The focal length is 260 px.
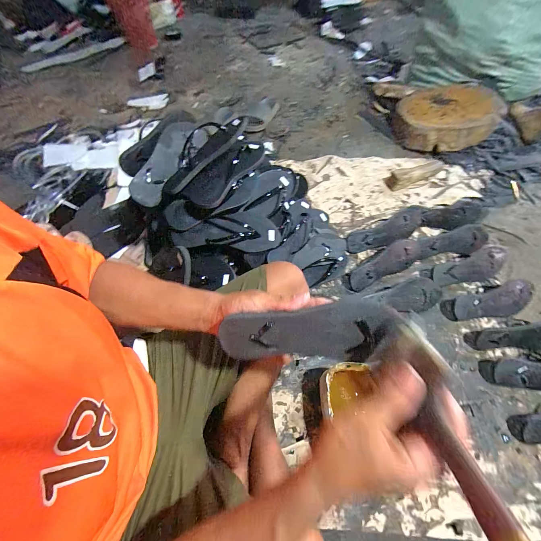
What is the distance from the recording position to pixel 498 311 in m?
0.665

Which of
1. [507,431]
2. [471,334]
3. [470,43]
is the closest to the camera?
[507,431]

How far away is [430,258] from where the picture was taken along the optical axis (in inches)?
30.39

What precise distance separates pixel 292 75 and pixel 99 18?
112.3 cm

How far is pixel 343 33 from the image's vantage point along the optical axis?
1.617m

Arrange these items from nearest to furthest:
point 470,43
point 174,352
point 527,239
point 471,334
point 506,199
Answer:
point 174,352
point 471,334
point 527,239
point 506,199
point 470,43

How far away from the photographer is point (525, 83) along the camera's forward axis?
3.196 ft

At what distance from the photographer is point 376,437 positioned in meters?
0.219

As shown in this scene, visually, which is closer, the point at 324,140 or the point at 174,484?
the point at 174,484

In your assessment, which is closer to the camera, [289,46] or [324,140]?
[324,140]

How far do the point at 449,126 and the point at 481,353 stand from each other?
837mm

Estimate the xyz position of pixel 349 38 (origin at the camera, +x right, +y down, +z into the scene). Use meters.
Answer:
(0.500, -1.476, 1.620)

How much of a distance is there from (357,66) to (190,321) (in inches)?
70.77

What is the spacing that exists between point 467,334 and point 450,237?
0.282 meters

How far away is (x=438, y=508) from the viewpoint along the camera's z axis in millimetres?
482

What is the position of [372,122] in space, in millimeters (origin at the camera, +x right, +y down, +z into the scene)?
(438, -636, 1095)

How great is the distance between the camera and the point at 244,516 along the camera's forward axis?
23.7cm

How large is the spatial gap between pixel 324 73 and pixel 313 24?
0.619m

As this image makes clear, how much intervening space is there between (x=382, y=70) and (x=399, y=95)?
40.8 cm

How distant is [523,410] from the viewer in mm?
563

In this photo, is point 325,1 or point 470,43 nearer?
point 470,43

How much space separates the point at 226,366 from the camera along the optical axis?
0.460 metres

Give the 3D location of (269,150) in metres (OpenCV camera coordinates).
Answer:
(-0.004, -0.478, 1.016)
